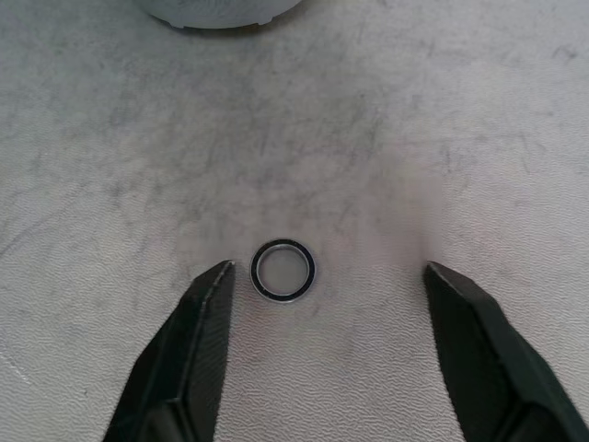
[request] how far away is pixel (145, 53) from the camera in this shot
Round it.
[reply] 0.14 metres
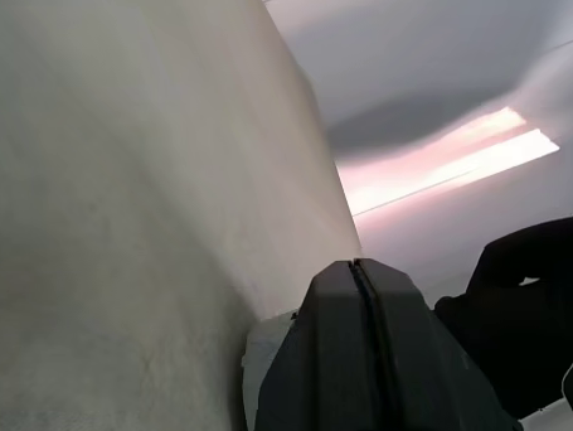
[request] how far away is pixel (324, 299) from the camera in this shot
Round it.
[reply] 0.08 metres
